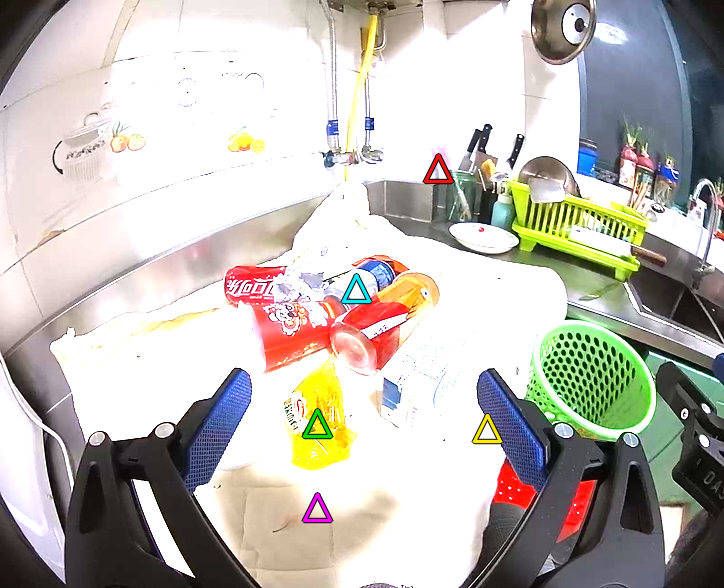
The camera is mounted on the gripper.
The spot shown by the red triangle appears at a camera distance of 823 millimetres.
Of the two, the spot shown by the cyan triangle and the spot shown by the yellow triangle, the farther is the spot shown by the cyan triangle.
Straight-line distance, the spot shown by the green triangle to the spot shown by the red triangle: 840 millimetres.
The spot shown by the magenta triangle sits 178 millimetres from the camera.
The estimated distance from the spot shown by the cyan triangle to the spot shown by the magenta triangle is 261 millimetres.
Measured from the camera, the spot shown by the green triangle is 225 millimetres away.
